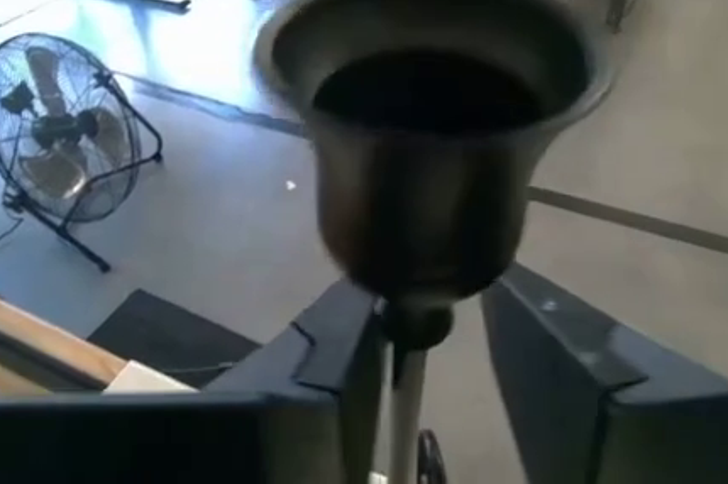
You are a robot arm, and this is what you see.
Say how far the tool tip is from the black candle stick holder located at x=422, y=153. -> 0.052 metres
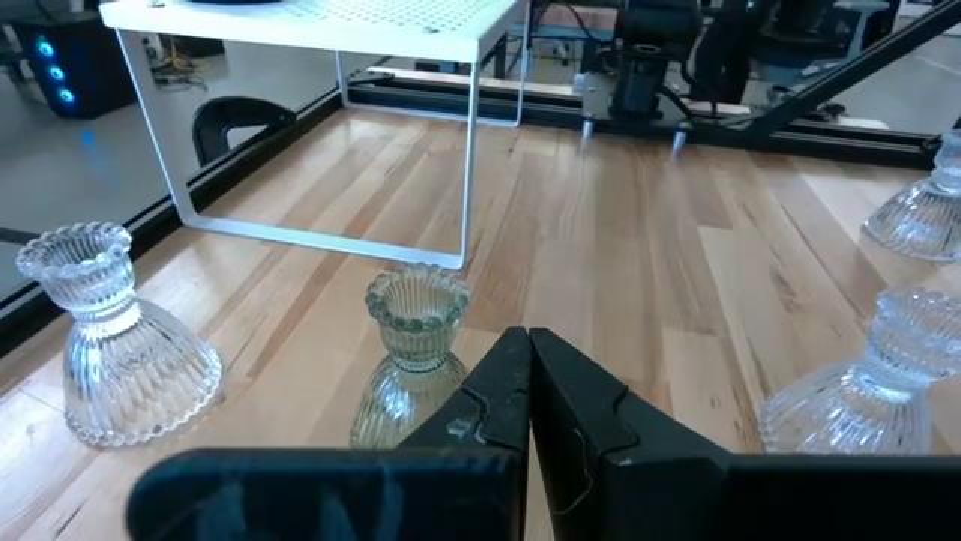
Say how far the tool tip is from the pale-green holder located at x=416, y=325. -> 0.077 metres
